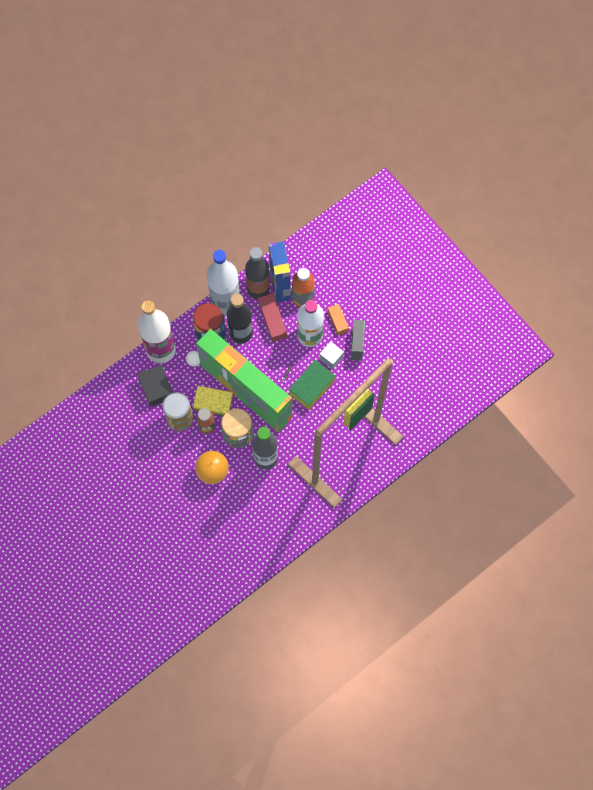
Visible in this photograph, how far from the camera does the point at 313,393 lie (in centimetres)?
316.6

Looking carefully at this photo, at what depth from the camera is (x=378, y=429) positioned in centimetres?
317.1

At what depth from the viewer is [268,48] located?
425.6 centimetres

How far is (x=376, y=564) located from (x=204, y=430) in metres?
0.861

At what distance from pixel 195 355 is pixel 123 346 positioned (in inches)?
31.31

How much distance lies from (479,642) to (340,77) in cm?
190.0

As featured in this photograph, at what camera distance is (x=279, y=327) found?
10.568 feet

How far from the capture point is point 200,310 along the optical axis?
10.226 ft

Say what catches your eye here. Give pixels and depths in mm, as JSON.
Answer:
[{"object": "block", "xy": [338, 319], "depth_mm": 3238}]

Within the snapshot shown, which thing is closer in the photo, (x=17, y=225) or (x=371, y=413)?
(x=371, y=413)

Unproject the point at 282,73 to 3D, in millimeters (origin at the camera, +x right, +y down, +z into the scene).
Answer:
(-45, -1074, 4228)

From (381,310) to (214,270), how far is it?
1.574ft

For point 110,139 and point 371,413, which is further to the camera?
point 110,139

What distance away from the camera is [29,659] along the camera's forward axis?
3009 millimetres

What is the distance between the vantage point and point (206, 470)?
10.084 feet

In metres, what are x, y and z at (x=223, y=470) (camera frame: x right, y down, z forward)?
(-0.178, 0.183, 3.084)

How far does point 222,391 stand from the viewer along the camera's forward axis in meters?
3.178

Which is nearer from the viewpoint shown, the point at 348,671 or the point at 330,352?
the point at 330,352
